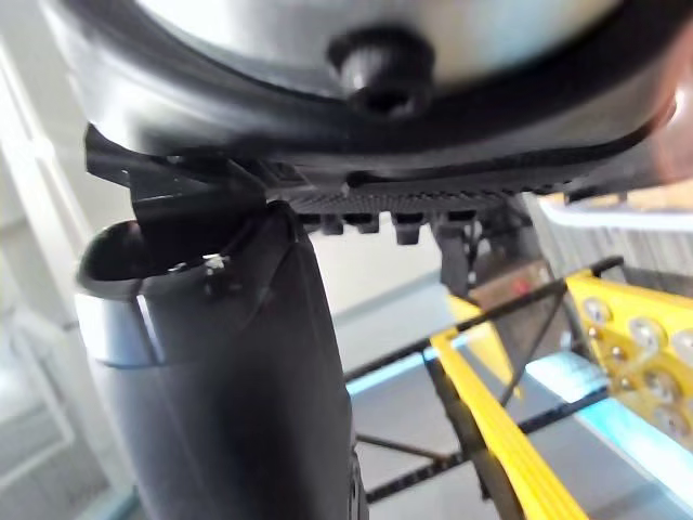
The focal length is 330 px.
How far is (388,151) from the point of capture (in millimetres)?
59

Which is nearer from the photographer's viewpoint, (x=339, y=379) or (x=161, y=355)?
(x=161, y=355)

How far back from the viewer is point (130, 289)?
4.8 cm

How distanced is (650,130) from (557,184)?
0.02 metres

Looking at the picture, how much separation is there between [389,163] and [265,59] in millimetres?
27

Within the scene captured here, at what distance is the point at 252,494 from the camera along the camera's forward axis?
6.1 centimetres

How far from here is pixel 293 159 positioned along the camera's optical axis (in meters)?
0.06

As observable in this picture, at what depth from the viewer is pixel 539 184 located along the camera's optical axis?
8.0 cm

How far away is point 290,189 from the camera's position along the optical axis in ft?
0.25

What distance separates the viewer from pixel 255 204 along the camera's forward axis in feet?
0.21

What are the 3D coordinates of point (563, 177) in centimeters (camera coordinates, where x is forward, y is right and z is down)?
(7.6, 4.9, -2.1)

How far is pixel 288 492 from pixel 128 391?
36 mm

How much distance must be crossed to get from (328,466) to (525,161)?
80 mm

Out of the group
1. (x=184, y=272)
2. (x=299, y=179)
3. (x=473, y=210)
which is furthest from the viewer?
(x=473, y=210)

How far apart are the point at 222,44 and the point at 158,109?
0.052ft

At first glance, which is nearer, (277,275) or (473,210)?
(277,275)

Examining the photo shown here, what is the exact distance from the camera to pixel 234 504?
60 mm

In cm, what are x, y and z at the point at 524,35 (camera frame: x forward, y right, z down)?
(4.6, 2.4, -3.3)

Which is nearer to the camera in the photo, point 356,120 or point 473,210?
point 356,120

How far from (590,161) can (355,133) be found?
0.178ft

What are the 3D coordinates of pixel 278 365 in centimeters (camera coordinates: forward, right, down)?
(6.0, -1.4, 1.8)

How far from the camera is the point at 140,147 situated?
6.0 centimetres

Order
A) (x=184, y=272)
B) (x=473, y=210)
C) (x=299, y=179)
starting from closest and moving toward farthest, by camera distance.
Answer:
(x=184, y=272) → (x=299, y=179) → (x=473, y=210)
